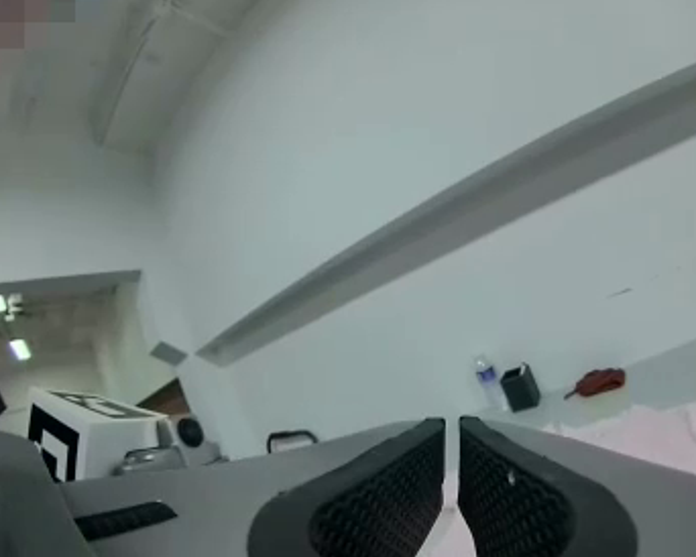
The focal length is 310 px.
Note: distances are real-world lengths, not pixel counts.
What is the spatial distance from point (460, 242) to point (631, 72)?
2.299 feet

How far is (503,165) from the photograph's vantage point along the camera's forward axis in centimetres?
75.2

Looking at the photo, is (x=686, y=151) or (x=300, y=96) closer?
(x=686, y=151)

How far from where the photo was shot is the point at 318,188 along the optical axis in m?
1.141

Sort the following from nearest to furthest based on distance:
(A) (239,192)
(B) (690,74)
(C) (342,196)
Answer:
(B) (690,74) → (C) (342,196) → (A) (239,192)

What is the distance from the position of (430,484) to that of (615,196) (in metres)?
0.923

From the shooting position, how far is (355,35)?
98.5 cm

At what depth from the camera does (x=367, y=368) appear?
1273 millimetres

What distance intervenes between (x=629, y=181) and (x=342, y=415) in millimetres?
1463

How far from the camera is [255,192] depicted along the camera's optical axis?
4.626 feet

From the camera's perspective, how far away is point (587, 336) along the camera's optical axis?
2.352 ft

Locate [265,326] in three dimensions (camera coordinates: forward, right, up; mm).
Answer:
(1691, -444, -252)

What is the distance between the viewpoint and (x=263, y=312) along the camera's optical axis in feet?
5.252

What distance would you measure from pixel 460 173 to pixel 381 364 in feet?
2.623

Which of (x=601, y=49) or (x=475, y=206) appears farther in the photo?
(x=475, y=206)

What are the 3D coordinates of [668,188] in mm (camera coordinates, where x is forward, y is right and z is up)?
(513, 835, 254)

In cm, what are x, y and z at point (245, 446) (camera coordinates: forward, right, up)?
(195.9, -72.4, -108.9)

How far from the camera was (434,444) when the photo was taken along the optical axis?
9.2 centimetres

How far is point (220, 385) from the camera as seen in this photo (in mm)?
2061

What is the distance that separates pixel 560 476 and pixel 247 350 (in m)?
1.946

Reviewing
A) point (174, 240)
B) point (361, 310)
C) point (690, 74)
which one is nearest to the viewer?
point (690, 74)

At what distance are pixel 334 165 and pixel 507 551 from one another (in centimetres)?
112.9
